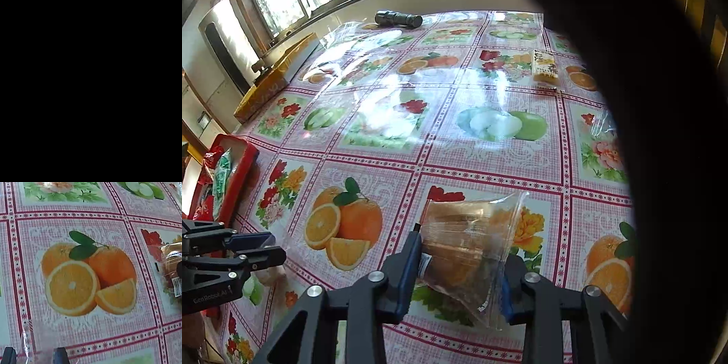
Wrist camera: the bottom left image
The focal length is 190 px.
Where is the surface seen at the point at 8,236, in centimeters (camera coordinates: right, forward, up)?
(-6.6, 14.7, 3.2)

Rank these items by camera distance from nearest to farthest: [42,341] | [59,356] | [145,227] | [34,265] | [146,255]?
[59,356] → [42,341] → [34,265] → [146,255] → [145,227]

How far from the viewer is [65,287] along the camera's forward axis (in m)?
0.147

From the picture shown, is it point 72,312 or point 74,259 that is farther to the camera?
point 74,259

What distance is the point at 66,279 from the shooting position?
0.150 metres

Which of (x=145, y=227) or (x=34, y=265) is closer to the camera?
(x=34, y=265)

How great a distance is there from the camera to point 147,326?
0.536 ft

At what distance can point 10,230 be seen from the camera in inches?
5.89

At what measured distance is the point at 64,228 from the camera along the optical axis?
0.171 meters

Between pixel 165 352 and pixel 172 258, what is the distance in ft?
0.288

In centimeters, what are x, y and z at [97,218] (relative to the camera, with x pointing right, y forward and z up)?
(0.9, 19.2, 5.5)

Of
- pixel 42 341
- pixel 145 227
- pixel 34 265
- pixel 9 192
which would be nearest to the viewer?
pixel 42 341

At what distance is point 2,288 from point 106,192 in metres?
0.164

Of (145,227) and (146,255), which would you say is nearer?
(146,255)

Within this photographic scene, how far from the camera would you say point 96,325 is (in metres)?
0.144

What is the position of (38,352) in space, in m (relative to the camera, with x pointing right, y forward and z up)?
(-0.034, 0.119, -0.053)

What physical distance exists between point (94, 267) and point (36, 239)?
5.4 centimetres

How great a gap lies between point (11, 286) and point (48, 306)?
30 millimetres

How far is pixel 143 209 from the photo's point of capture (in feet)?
0.765

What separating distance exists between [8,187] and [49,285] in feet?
0.366

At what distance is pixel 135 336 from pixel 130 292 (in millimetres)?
38

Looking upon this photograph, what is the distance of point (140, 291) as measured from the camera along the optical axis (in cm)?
17.5

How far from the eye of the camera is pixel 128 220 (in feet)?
0.689
